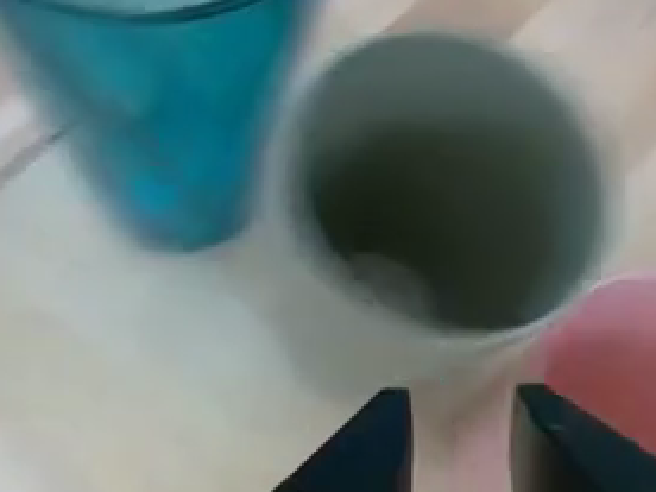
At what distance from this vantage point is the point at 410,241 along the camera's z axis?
27.3 cm

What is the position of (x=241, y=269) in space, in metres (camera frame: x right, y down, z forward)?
(-0.031, 0.009, 0.287)

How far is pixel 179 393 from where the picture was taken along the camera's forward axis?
26.9 centimetres

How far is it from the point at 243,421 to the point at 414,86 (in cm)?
13.7

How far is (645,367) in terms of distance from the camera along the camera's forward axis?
226 millimetres

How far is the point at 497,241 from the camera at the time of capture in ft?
0.74

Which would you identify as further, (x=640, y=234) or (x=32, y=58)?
(x=640, y=234)

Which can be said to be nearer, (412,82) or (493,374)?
(412,82)

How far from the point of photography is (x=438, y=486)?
269 mm

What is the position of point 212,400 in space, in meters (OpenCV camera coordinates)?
(-0.040, 0.054, 0.269)

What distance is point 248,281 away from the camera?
0.29 m

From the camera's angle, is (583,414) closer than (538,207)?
Yes

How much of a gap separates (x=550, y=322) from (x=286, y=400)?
13.3cm

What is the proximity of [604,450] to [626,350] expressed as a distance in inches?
6.19

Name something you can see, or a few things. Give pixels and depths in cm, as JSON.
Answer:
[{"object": "olive cup", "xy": [445, 196], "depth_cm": 23.5}]

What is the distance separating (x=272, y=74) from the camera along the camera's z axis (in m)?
0.17

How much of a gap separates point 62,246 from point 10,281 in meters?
0.02

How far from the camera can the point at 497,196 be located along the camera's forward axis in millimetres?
215
